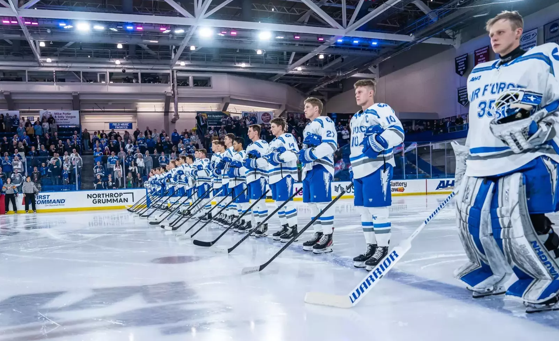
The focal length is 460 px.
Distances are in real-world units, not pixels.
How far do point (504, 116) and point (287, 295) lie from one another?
1624 mm

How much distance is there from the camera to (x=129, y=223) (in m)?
8.87

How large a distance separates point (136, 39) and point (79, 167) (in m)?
5.34

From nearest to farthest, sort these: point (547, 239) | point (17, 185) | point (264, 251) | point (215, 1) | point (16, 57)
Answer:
1. point (547, 239)
2. point (264, 251)
3. point (17, 185)
4. point (215, 1)
5. point (16, 57)

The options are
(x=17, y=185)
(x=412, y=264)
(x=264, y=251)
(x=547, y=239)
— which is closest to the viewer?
(x=547, y=239)

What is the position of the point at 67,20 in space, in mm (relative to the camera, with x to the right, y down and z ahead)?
(-6341, -4489, 13794)

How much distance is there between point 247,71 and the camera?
22406 millimetres

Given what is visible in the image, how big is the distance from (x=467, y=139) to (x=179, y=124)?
23.6 metres

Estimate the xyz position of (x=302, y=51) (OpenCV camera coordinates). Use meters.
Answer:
(0.92, -4.73, 18.38)

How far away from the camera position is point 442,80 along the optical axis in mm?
20582

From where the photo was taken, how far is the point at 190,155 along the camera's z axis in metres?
10.4

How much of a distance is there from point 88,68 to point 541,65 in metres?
22.3

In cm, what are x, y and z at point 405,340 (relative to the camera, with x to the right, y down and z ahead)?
(55, 75, 203)

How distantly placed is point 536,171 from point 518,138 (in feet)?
0.87

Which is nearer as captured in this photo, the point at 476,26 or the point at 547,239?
the point at 547,239

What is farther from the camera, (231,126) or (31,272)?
(231,126)

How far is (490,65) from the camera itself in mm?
2469

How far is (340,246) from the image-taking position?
4930 mm

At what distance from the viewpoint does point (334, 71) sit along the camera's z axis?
22955 millimetres

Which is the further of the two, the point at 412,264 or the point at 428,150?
the point at 428,150

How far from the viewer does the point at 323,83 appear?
26392 millimetres

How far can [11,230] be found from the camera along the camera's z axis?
324 inches

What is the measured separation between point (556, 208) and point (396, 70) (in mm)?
22531
